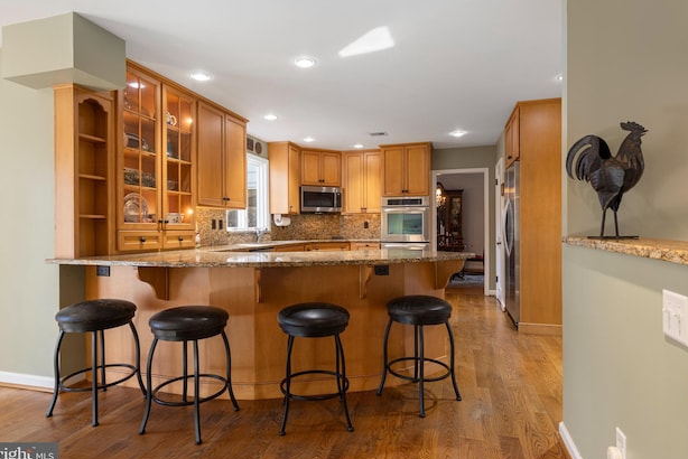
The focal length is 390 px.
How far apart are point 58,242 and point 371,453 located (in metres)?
2.40

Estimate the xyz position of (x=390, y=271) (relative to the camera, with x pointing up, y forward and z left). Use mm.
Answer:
(-296, 2715, -326)

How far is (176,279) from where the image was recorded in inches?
103

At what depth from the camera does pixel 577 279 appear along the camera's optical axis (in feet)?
5.81

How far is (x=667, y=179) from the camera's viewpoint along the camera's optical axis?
5.41 feet

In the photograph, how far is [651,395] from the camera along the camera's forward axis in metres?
1.10

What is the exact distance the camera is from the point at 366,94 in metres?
3.69

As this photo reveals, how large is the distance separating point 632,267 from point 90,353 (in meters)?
3.30

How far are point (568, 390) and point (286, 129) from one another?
422 cm

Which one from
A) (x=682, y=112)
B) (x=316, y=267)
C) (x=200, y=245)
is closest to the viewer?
(x=682, y=112)

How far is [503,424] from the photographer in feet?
7.16

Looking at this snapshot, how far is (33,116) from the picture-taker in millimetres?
2676

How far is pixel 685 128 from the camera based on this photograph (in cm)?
162

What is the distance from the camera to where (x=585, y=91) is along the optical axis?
1.80 m

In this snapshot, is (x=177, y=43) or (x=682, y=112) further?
(x=177, y=43)

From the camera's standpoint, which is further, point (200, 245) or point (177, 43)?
point (200, 245)

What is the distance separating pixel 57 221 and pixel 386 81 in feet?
8.93

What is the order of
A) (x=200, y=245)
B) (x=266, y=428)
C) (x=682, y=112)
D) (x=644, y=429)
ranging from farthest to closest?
(x=200, y=245)
(x=266, y=428)
(x=682, y=112)
(x=644, y=429)

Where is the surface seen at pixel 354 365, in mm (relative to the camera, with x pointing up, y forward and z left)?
(-937, 2655, -72)

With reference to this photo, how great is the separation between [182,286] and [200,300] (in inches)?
6.6

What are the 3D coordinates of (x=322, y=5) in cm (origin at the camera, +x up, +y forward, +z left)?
(130, 222, 13)

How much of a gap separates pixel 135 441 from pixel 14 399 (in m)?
1.20
